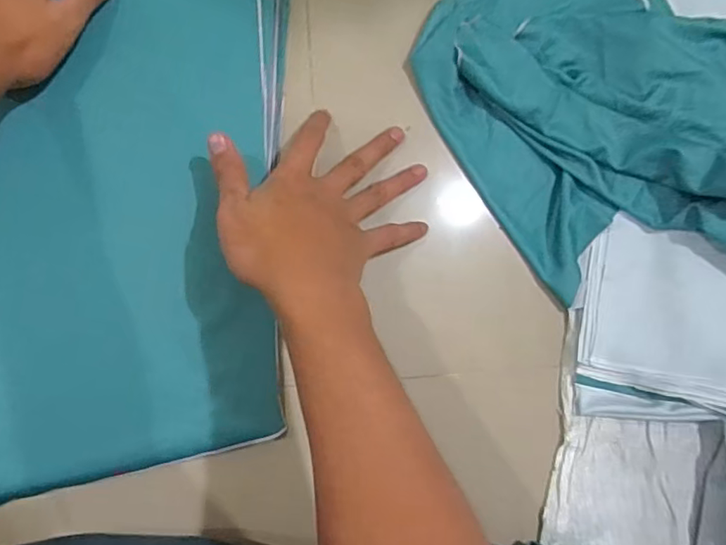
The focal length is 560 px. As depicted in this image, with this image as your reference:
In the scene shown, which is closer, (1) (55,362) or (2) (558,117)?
(1) (55,362)

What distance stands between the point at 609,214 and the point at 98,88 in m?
0.429

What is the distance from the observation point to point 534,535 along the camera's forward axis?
1.521 feet

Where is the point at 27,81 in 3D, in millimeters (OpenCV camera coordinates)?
(-241, -137, 384)

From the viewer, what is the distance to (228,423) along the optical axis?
41.5cm

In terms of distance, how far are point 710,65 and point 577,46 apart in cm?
10.7

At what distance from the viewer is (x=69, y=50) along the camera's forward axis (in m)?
0.405

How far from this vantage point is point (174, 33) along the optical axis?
435 mm

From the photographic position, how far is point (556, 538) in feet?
1.534

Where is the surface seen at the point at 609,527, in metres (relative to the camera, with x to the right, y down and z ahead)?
(0.204, 0.213, 0.483)

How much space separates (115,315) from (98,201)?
0.291 ft

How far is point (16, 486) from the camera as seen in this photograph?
1.275 feet

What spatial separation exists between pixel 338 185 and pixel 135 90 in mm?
176

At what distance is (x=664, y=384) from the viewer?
482 millimetres

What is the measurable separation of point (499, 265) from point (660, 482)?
0.231 meters

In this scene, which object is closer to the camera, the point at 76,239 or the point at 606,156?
the point at 76,239

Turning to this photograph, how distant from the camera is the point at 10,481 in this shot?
38.7cm

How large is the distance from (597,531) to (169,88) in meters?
0.502

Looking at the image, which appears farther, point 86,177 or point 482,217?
point 482,217

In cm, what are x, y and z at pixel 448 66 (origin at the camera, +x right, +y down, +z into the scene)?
(7.0, -17.2, 47.6)

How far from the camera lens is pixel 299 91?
1.535 ft
